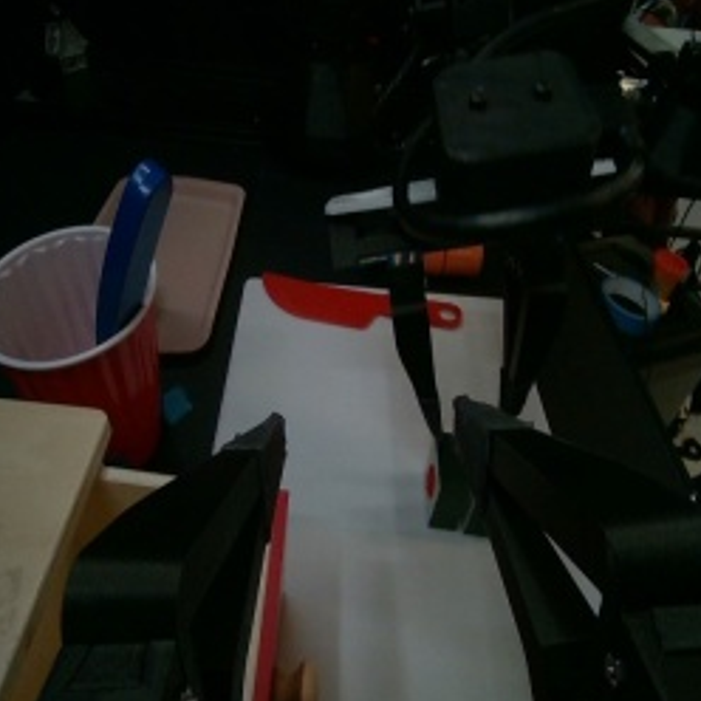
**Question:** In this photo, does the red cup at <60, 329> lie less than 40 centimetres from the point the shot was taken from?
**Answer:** Yes

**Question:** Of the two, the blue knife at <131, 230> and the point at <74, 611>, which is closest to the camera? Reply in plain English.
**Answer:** The point at <74, 611>, I think.

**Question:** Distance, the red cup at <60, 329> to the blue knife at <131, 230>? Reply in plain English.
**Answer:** approx 13.1 centimetres

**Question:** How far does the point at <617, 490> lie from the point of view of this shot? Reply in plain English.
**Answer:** It's about 8.3 centimetres away.

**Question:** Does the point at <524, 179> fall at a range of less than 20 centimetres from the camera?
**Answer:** Yes

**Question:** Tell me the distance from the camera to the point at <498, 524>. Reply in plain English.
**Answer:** 11.8 centimetres or so.

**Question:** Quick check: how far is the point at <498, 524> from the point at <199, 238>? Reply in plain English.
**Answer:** Looks like 41.5 centimetres.

